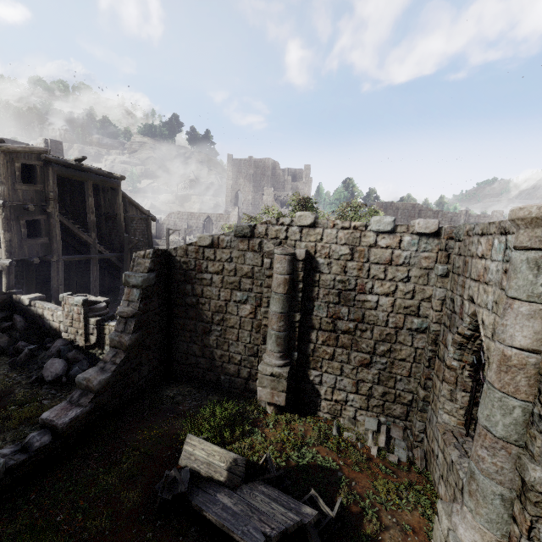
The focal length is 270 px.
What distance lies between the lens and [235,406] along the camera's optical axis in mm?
8914

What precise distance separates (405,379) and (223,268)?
6848 mm

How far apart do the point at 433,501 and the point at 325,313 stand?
5164mm

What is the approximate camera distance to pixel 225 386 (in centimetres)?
1033

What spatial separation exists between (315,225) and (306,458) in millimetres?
6626

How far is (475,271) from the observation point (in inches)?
228

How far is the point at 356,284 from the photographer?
27.6 feet

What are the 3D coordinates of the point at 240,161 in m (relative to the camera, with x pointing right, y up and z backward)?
(-7.39, 26.20, -64.75)

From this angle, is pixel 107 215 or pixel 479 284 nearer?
pixel 479 284

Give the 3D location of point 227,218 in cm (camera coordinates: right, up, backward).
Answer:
(-761, 924, -4731)

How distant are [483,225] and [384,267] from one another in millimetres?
2805

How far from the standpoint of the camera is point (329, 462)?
729 centimetres

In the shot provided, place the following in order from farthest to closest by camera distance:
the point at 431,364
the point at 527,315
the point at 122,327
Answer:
the point at 122,327, the point at 431,364, the point at 527,315

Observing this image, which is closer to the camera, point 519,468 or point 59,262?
point 519,468

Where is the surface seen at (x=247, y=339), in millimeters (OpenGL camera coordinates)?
(-840, -2459, -9773)

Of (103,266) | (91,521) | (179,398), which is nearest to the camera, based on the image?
(91,521)

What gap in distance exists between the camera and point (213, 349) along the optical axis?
10266 millimetres

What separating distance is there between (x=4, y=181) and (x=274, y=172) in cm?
5709

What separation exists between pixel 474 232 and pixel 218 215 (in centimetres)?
4434

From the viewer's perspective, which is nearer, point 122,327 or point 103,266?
point 122,327

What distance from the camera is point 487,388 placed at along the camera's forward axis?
376 cm

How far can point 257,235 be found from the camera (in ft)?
30.0

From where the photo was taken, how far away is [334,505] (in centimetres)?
617
